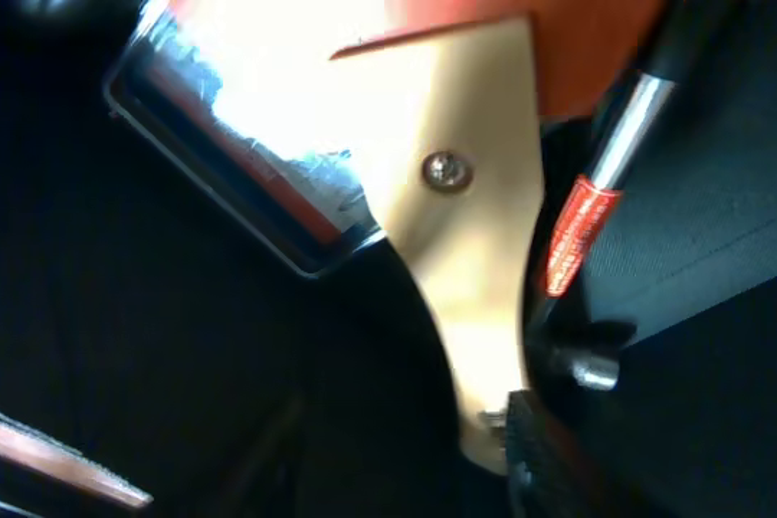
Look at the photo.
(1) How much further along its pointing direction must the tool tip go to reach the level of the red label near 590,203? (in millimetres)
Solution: approx. 20 millimetres
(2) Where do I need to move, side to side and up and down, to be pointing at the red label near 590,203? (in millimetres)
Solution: 38 millimetres right, 41 millimetres up
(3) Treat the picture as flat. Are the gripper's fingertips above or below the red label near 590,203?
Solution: below
